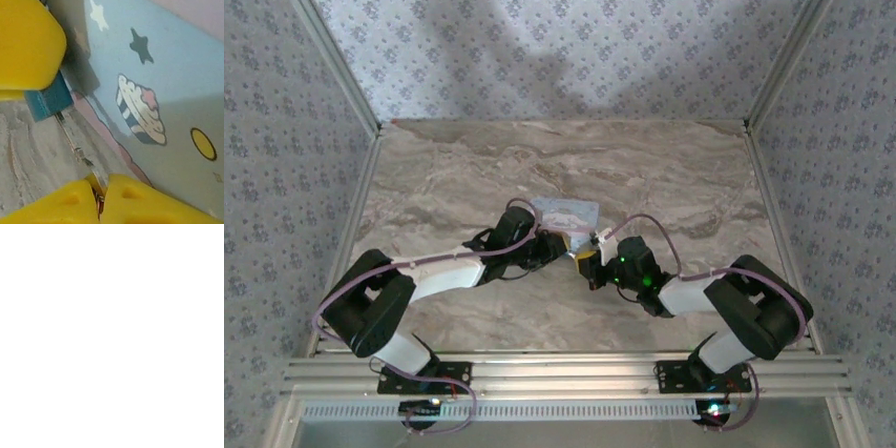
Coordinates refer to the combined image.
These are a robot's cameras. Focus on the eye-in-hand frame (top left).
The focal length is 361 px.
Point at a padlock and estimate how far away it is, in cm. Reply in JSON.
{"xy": [46, 103], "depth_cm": 9.1}
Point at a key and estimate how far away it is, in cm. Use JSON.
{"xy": [77, 149], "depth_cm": 16.3}
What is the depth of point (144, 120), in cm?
8.0
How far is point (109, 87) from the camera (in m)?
0.088
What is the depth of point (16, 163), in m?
0.178
